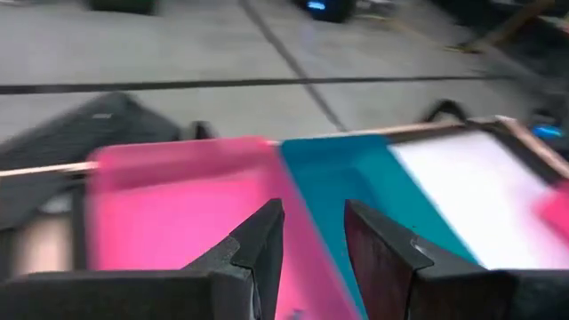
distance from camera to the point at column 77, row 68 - 1640 mm
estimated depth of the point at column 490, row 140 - 740 mm
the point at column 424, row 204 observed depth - 393 mm
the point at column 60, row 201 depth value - 281 mm
